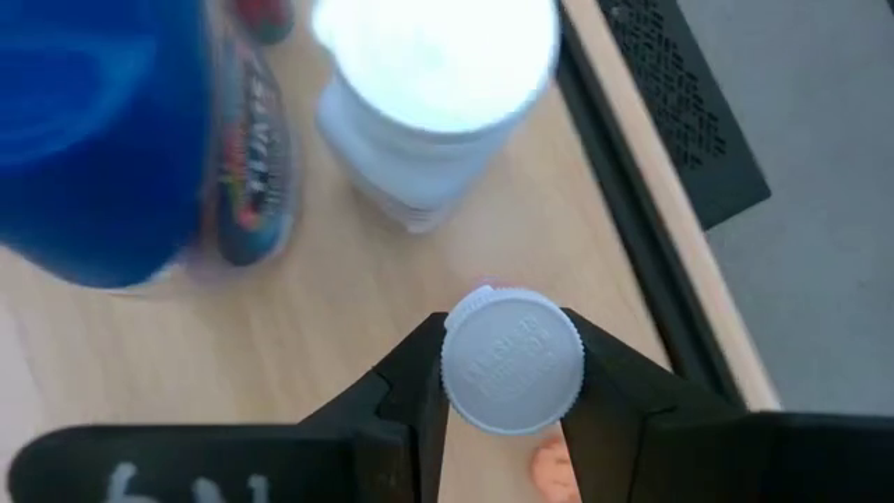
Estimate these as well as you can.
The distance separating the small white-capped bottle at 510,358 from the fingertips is 28 mm.
